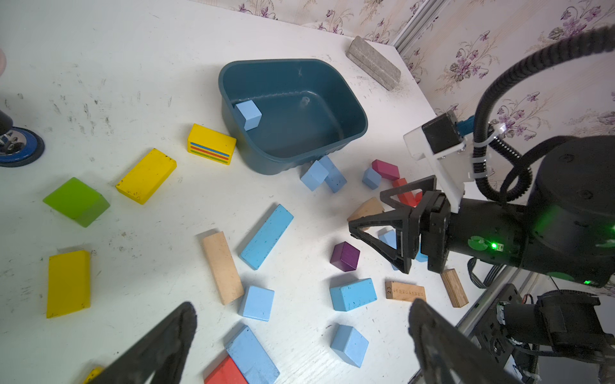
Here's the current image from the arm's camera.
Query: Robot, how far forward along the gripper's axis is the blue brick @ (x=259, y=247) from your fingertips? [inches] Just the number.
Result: 6.1
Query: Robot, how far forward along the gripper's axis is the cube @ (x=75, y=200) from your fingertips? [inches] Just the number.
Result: 4.6
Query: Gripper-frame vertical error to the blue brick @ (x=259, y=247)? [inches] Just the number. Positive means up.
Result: -4.0
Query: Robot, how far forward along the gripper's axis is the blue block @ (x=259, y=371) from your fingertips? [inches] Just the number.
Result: 2.3
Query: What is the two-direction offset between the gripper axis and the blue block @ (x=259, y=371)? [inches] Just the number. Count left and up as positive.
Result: [1.8, -6.9]
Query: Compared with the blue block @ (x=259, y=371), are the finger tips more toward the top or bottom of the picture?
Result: top
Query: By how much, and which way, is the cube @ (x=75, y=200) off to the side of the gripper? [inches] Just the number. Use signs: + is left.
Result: 8.6
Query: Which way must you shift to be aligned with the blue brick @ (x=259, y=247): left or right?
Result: left
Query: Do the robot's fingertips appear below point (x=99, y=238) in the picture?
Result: yes
